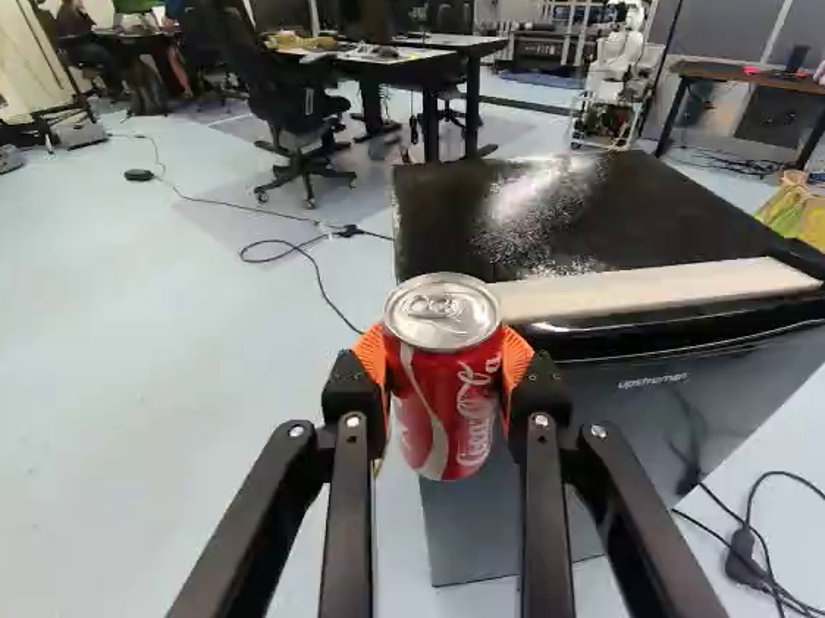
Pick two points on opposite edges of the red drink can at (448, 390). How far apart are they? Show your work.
True size ≈ 11.5 cm
Edges: (438, 273), (457, 479)
Size in pixels = √((457 - 438)² + (479 - 273)²) = 207 px
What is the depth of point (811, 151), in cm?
235.0
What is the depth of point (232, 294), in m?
1.517
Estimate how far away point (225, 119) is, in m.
3.698
